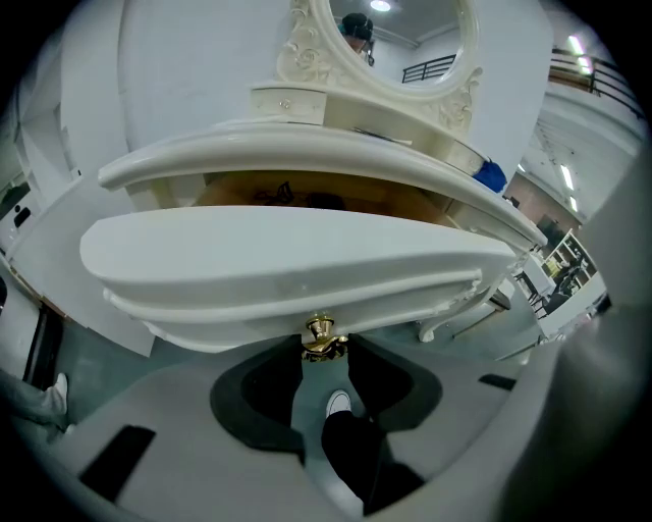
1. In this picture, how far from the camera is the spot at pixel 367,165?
11.1 cm
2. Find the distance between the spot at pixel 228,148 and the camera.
8.6 cm
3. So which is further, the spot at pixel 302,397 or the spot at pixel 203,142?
the spot at pixel 302,397
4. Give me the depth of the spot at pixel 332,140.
9.6 cm
